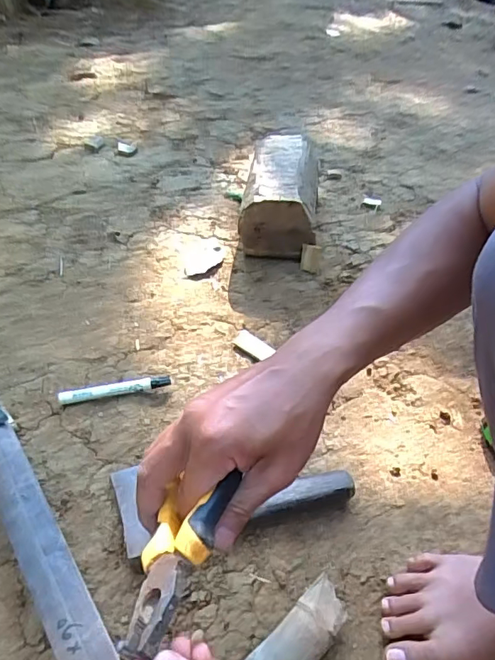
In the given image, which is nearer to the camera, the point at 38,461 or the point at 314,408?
the point at 314,408

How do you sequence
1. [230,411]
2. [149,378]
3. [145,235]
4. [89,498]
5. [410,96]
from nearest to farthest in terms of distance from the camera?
[230,411] → [89,498] → [149,378] → [145,235] → [410,96]

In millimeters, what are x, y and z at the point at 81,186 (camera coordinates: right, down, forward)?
(-353, -305, 1102)

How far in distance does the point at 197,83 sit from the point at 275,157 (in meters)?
0.79

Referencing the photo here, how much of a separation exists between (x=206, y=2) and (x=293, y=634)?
2656mm

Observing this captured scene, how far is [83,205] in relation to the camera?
1.05 meters

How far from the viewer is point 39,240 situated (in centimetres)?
95.1

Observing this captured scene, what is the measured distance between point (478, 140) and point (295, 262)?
0.86 m

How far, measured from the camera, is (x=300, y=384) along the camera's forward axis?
0.32m

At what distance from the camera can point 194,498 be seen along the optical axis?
311mm

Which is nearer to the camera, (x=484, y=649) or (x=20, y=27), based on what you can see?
(x=484, y=649)

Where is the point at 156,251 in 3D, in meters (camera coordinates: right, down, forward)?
(-0.165, -0.143, 0.932)

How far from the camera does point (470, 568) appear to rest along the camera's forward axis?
0.48 meters

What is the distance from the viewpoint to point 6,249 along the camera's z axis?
0.93 m

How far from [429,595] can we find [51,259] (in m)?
0.78

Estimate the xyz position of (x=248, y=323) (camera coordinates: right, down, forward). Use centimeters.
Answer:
(0.2, -1.0, 79.6)

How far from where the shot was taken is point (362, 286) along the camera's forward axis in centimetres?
37.4

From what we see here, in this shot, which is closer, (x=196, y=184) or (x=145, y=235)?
(x=145, y=235)

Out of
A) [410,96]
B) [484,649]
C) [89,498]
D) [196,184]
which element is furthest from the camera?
[410,96]

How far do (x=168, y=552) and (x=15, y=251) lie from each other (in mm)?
777

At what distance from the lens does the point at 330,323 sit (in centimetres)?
35.2

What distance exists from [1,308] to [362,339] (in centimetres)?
66.9

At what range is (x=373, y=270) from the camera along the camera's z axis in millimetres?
385
